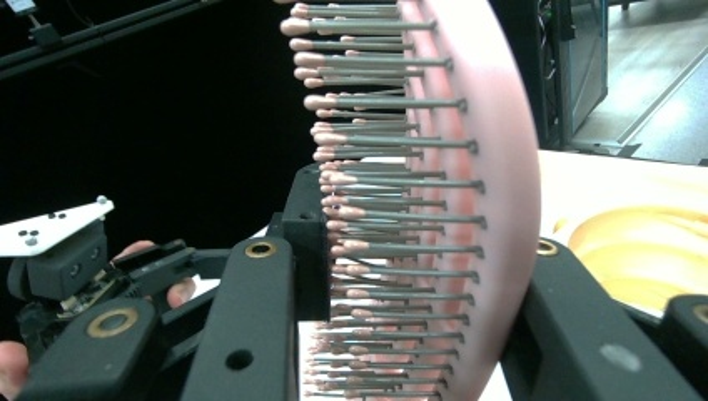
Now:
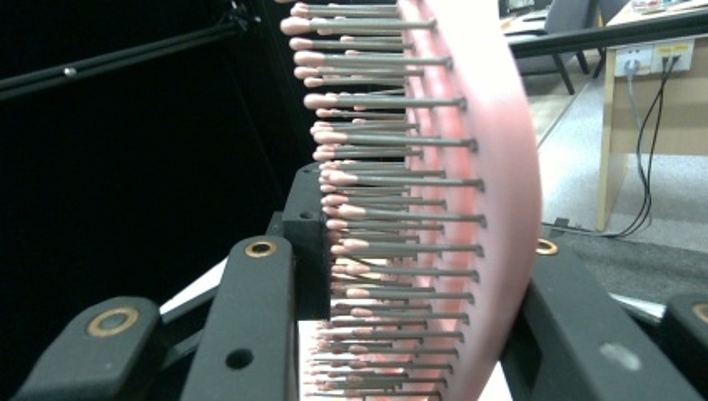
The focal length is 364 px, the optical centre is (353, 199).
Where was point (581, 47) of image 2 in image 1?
out of view
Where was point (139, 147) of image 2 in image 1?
[259, 74]
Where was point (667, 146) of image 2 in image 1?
out of view
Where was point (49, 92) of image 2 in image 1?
[188, 18]
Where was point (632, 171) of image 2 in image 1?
out of view
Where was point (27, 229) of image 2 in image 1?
[174, 146]
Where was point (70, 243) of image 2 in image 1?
[206, 160]
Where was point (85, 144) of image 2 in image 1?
[216, 69]
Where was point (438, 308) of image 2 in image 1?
moved
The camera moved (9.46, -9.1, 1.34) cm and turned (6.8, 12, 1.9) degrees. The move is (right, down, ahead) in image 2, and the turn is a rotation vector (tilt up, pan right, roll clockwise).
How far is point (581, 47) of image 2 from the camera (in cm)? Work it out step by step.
Match in image 1: out of view, so can't triangulate
Depth by eye ≈ 82.9 cm
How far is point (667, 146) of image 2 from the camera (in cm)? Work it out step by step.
Match in image 1: out of view, so can't triangulate
Depth by eye ≈ 111.7 cm
